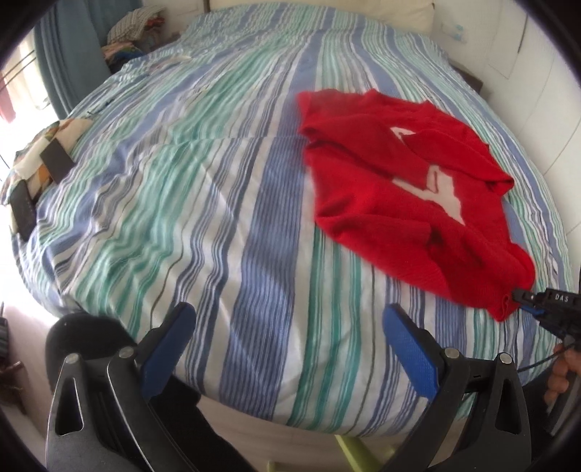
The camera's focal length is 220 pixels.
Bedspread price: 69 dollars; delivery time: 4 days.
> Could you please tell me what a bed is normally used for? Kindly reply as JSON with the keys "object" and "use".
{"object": "bed", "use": "sleeping or resting"}
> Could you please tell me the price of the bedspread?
69 dollars
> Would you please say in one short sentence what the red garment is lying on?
The red garment is lying on the striped bedspread.
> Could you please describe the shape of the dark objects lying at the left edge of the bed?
Flat and roughly rectangular
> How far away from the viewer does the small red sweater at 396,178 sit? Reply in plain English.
10.2 inches.
